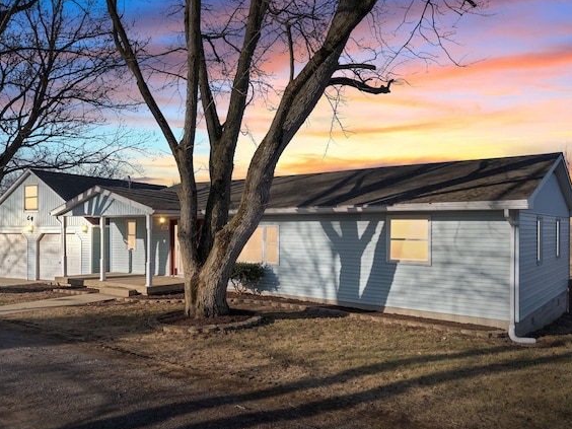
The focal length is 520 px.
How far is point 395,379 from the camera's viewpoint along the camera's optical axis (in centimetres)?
756

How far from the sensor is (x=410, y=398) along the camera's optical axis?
6773mm

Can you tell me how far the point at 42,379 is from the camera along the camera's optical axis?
7.51 meters

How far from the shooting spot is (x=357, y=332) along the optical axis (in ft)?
36.5

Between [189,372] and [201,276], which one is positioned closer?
[189,372]

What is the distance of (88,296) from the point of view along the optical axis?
1644cm

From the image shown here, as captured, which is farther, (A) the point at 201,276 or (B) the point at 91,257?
(B) the point at 91,257

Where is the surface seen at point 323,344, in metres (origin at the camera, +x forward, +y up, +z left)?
(9.92, -2.50, -0.71)

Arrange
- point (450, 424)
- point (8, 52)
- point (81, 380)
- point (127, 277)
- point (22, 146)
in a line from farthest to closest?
point (22, 146), point (127, 277), point (8, 52), point (81, 380), point (450, 424)

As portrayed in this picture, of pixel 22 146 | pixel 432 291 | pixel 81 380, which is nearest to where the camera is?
pixel 81 380

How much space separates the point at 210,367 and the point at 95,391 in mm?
1915

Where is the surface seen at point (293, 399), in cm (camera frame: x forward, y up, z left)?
(671, -242, -10)

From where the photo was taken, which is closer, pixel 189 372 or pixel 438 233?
pixel 189 372

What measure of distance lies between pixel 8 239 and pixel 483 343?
21.9m

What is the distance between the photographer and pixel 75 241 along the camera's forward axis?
2173 cm

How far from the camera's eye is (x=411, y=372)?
26.0 ft

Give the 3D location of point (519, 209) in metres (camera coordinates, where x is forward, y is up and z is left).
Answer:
(11.03, 0.10, -4.94)

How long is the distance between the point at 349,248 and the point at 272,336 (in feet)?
14.0

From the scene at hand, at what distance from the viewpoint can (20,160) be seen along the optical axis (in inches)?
1210

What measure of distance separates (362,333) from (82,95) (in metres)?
21.3

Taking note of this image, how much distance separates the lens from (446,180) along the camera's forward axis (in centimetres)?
1405

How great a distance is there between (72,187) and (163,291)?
32.3ft

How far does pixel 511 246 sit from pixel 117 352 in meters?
8.33
